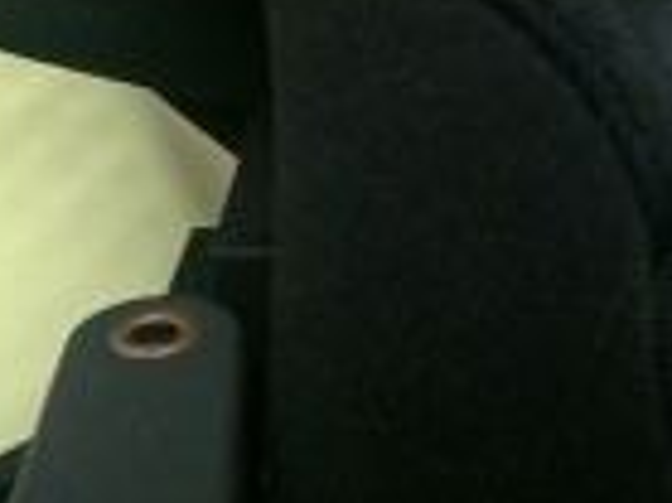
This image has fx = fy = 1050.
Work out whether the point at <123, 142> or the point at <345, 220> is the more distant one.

point at <123, 142>

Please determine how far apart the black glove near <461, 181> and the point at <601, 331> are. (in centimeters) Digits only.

1.4

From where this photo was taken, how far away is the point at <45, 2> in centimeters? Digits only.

11.3

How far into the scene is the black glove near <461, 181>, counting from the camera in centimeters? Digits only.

7.3

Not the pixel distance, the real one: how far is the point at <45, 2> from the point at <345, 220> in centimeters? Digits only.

5.6

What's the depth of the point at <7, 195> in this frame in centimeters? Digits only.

25.4

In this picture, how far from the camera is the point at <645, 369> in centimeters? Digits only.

7.1

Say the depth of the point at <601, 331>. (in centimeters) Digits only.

7.1

